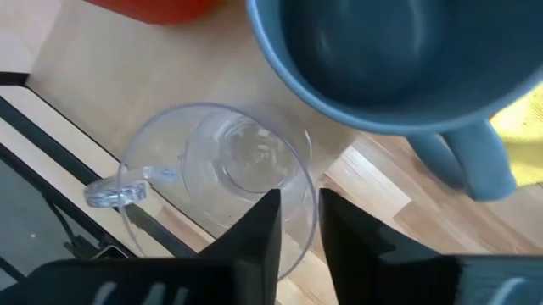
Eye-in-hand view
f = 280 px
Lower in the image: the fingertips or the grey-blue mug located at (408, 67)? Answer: The fingertips are lower in the image.
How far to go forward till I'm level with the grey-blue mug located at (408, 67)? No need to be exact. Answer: Looks like 5 cm.
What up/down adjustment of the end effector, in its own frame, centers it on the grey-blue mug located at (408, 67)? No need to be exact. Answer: Go 5 cm up.
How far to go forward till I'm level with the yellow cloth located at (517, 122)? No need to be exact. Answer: Looks like 15 cm.
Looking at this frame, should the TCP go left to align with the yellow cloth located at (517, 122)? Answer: No.
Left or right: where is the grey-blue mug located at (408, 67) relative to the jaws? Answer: Right.
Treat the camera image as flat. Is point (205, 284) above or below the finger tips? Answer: Point (205, 284) appears below the finger tips in the camera image.
